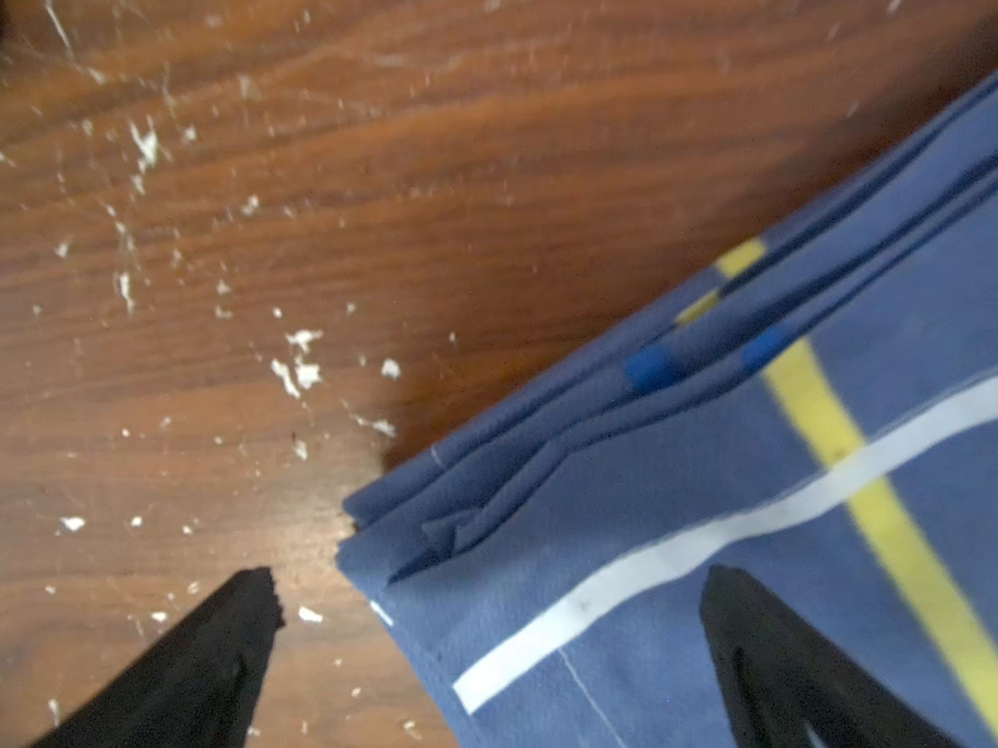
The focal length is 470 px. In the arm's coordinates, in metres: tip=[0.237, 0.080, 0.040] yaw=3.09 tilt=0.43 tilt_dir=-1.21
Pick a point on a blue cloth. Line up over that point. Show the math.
Blue cloth: pixel (940, 277)
Spot straight below the gripper: (472, 547)
Offset right in the image ≈ 0.098 m
Offset up in the image ≈ 0.061 m
Image right, in the arm's axes = (cos(yaw), sin(yaw)) = (cos(3.09), sin(3.09)) = (-0.999, 0.052)
Image up, in the arm's axes = (-sin(yaw), cos(yaw)) = (-0.052, -0.999)
Move = offset right × image right + offset up × image up = 0.098 × (-0.999, 0.052) + 0.061 × (-0.052, -0.999) = (-0.101, -0.056) m
New position = tip + move = (0.237, 0.080) + (-0.101, -0.056) = (0.136, 0.024) m
Length of the move = √((-0.101)² + (-0.056)²) = 0.115 m
Lined up to begin with (within 0.02 m)? 0.115 ≥ 0.02, so no
